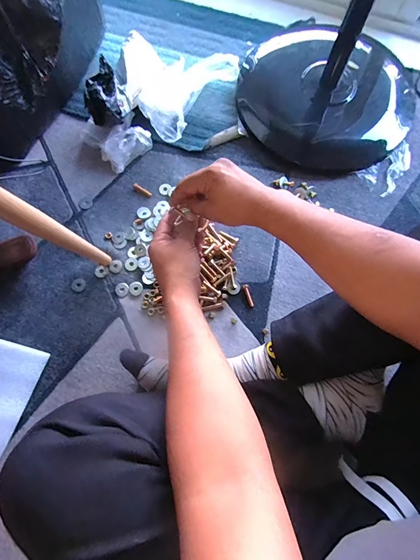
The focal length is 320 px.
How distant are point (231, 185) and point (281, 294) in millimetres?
244

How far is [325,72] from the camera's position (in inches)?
24.06

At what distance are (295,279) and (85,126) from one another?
529 mm

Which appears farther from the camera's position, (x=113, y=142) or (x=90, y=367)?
(x=113, y=142)

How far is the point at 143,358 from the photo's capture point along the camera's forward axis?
0.48m

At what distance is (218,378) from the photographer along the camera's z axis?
13.39 inches

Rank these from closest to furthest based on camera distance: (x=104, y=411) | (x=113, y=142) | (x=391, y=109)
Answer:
1. (x=104, y=411)
2. (x=113, y=142)
3. (x=391, y=109)

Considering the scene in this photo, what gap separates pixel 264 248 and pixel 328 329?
0.709 ft

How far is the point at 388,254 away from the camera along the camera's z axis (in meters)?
0.33

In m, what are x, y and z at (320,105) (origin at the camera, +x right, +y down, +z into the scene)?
(0.230, -0.363, 0.658)

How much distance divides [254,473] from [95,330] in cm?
38.5

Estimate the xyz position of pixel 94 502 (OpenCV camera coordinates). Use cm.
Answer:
(-10.2, 19.7, 28.1)

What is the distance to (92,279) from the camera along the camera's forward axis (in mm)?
592

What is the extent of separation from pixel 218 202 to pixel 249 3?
68.8cm

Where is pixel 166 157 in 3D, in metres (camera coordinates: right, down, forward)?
(-0.089, -0.251, 0.653)

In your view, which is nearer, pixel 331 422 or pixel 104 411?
pixel 104 411

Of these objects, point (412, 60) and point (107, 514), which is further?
point (412, 60)

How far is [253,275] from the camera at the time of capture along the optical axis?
1.923 ft

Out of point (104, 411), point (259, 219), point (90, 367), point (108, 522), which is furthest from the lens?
point (90, 367)

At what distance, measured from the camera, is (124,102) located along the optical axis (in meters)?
0.60

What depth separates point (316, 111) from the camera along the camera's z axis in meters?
0.67

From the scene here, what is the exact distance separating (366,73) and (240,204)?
0.59 meters

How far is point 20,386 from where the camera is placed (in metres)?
0.53
